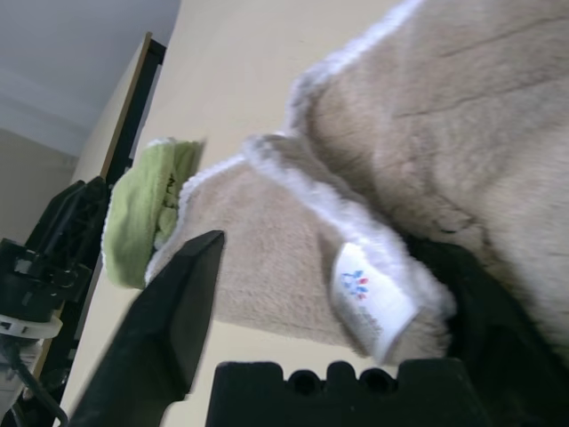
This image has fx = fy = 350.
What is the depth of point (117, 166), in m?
1.069
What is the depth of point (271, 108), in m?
0.264
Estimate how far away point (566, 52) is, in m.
0.110
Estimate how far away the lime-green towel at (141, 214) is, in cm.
33.8
